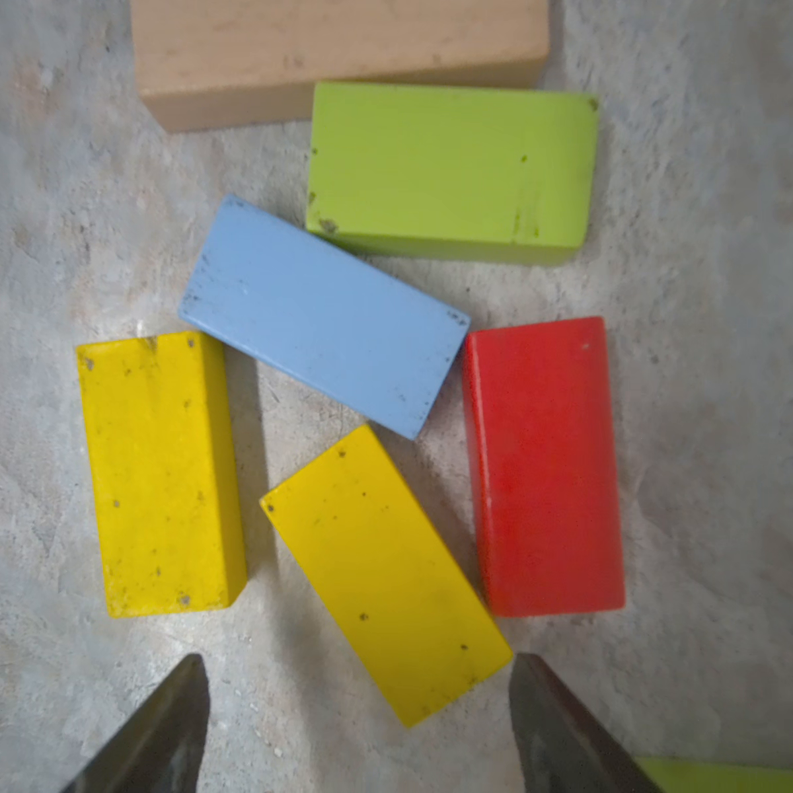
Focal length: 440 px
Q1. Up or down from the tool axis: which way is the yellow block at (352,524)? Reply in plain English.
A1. In the gripper frame, pointing straight at the yellow block at (352,524) requires the gripper to move up.

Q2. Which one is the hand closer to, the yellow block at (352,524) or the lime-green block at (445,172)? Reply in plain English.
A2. Out of the yellow block at (352,524) and the lime-green block at (445,172), the TCP is closer to the yellow block.

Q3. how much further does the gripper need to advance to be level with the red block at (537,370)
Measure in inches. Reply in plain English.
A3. The forward distance from the fingertips along the approach axis to the red block at (537,370) is 1.2 inches.

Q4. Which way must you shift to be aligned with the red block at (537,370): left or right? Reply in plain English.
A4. To grasp the red block at (537,370), the jaws have to slide right.

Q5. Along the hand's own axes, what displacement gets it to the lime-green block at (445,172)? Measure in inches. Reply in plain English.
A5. Using the gripper's own axes, the move from the fingertips to the lime-green block at (445,172) is 0.7 inches right, 3.5 inches up and 1.8 inches forward.

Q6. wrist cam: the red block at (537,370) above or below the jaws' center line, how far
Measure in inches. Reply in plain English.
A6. In gripper coordinates, the vertical delta from the gripper's pointing axis to the red block at (537,370) is 2.1 inches up.

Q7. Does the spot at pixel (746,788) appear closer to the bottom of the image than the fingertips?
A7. Yes.

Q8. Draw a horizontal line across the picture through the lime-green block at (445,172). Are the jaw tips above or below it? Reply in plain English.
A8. In the picture, the jaw tips are below the lime-green block at (445,172).

